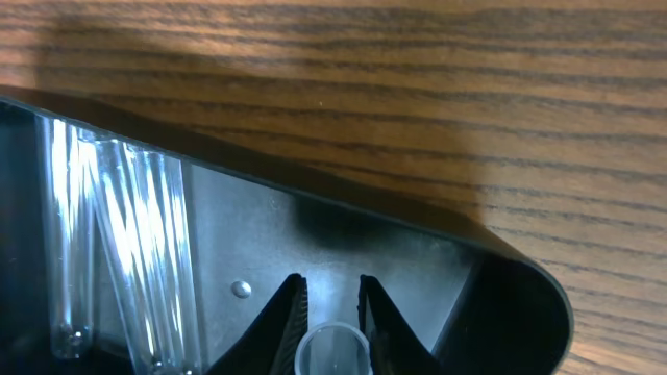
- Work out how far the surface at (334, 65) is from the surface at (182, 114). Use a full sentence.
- Measured in 3D, the distance from the surface at (334, 65) to the surface at (182, 114) is 59 millimetres.
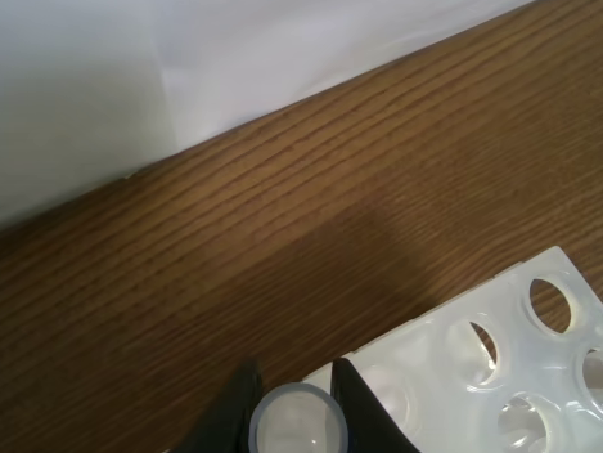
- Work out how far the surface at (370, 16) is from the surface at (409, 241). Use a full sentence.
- Measured in 3D, the distance from the surface at (370, 16) to the surface at (409, 241) is 129 millimetres.
